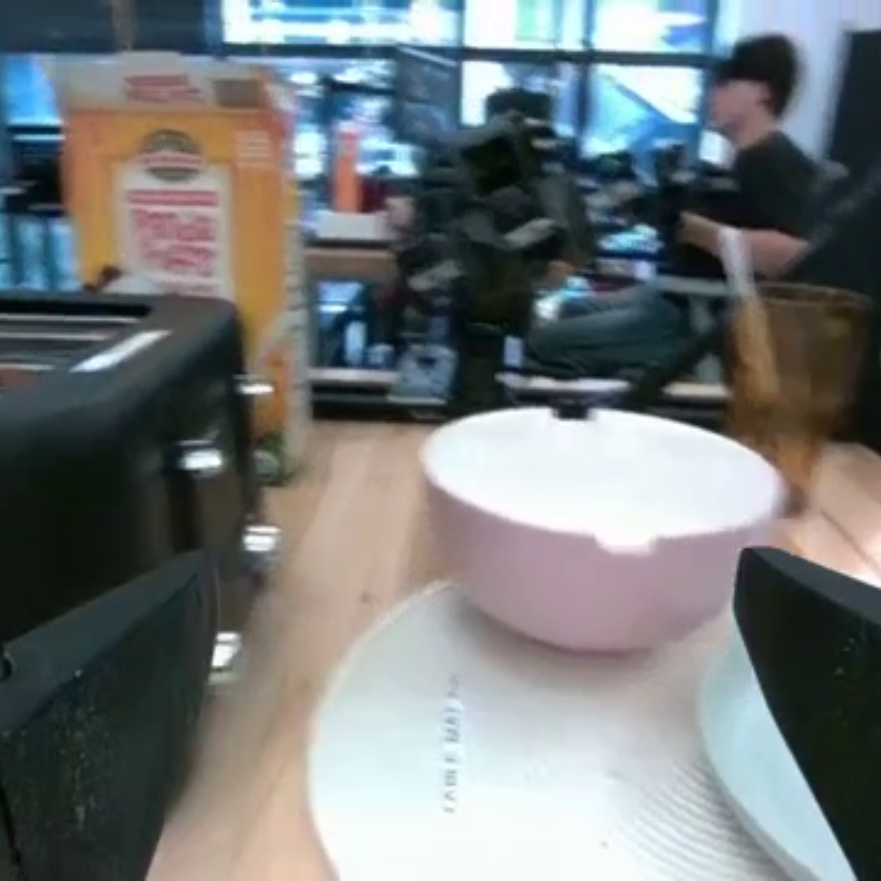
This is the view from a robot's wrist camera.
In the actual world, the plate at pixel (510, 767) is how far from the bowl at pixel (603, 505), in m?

~0.192 m.

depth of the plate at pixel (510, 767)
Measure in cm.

~33.1 cm.

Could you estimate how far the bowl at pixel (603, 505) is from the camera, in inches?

~18.8 in.

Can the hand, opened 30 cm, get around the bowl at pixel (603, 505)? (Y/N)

Y.

